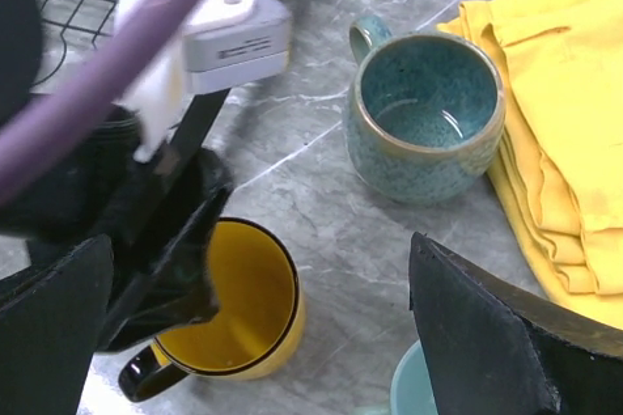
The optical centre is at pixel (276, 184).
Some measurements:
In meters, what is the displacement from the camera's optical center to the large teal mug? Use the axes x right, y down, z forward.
0.113, -0.054, 0.394
